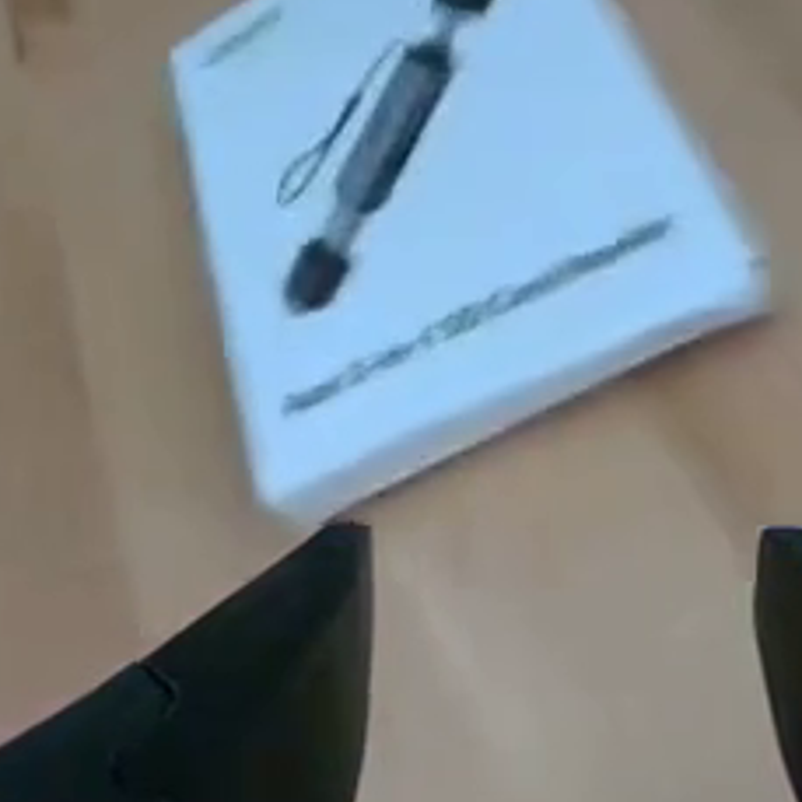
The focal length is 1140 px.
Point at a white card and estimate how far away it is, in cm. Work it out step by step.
Pixel: (457, 159)
Endpoints: (211, 279), (650, 70)
Size in pixels = sqrt((650 - 211)^2 + (279 - 70)^2) = 486 px
Physical size: about 8.5 cm
Depth = focal length * physical size / size in pixels = 1140 * 8.5 / 486 = 19.9 cm
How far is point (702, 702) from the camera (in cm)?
15.4
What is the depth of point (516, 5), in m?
0.205
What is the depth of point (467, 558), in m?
0.177
